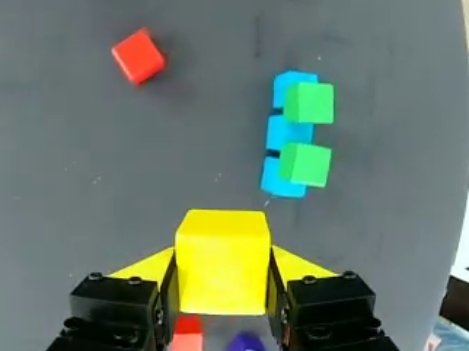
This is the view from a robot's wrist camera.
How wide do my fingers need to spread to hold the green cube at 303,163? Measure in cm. 3.7 cm, roughly.
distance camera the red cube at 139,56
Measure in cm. Approximately 21.8 cm.
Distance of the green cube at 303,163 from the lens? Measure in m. It's 0.222 m away.
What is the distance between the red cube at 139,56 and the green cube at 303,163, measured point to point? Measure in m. 0.147 m
